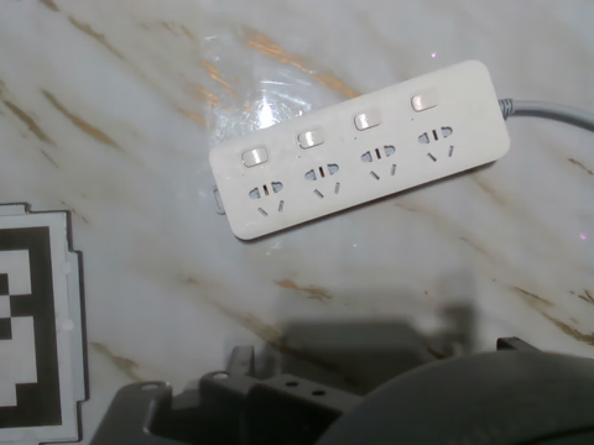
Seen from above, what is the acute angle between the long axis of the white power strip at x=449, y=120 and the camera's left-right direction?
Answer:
about 18°
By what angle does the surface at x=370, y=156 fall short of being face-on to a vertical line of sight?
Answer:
about 1°
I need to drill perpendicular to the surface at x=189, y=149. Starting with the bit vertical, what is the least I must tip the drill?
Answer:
about 0°
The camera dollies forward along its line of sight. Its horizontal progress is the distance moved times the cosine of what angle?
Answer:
about 88°
